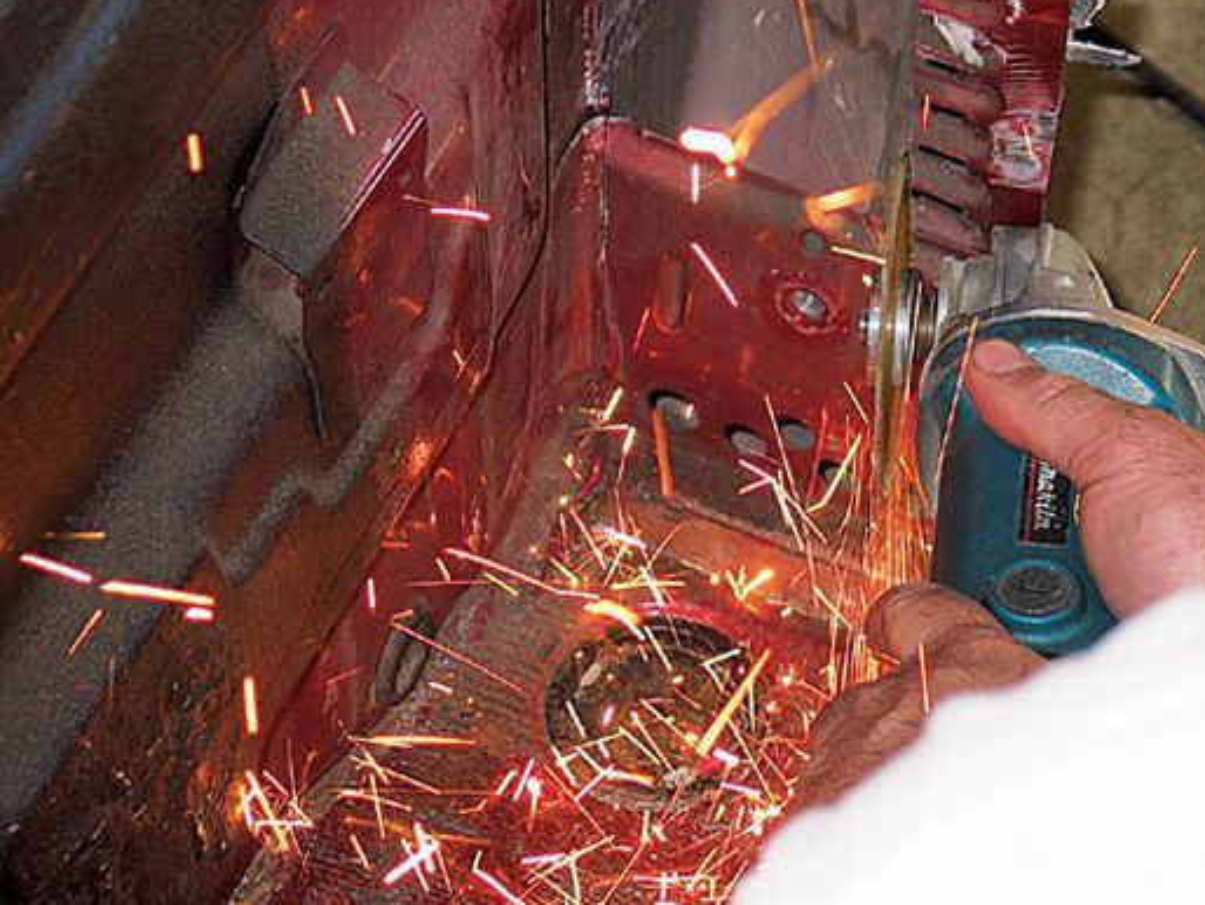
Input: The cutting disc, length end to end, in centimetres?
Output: 11.4 centimeters
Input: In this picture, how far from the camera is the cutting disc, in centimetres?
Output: 113.1 centimeters
